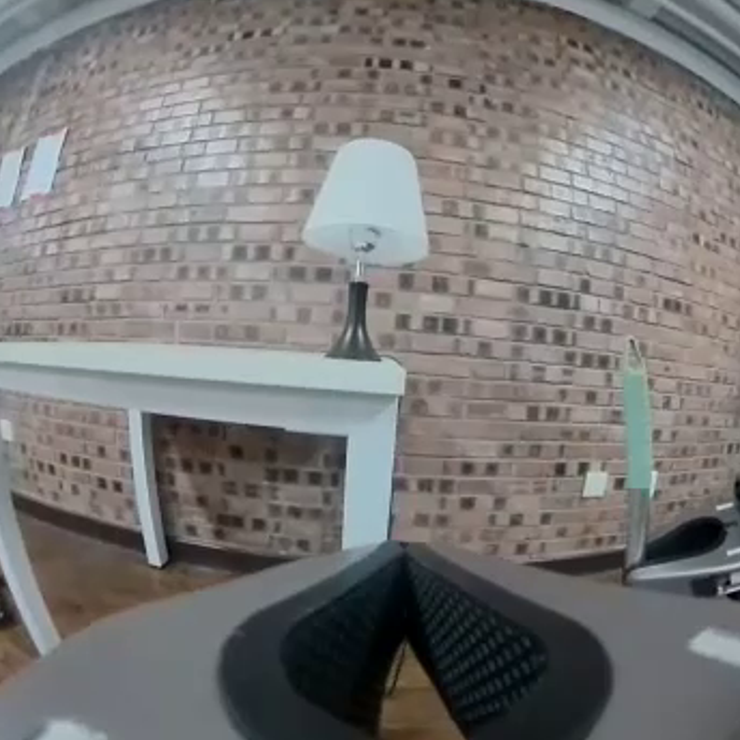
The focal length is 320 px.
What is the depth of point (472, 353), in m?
0.953
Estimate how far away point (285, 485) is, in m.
0.948
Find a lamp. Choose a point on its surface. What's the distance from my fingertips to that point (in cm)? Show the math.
Where the fingertips would meet: at (422, 534), depth: about 11.0 cm
Lamp: at (368, 207), depth: about 43.3 cm
Forward = object depth - fingertip depth = 43.3 - 11.0 = 32.3 cm
Right of the fingertips: about -5.3 cm
Down from the fingertips: about -31.1 cm
Straight-line distance = sqrt(forward^2 + right^2 + down^2) = sqrt(32.3^2 + (-5.3)^2 + (-31.1)^2) = 45.2 cm
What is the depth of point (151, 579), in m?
0.815
